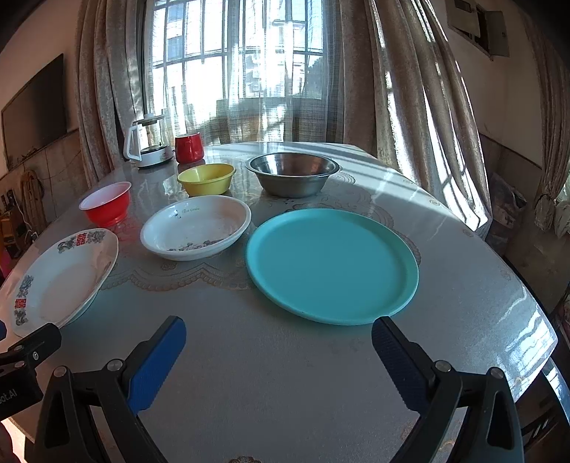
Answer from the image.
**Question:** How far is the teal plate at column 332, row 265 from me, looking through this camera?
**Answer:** 25.4 cm

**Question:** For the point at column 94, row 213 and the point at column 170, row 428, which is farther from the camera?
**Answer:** The point at column 94, row 213

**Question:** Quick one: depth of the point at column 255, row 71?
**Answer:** 91.5 cm

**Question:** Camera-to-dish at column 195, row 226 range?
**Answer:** 31.7 cm

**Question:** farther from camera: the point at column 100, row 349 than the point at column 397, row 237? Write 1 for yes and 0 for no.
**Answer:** 0

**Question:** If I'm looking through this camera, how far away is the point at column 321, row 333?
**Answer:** 18.1 cm

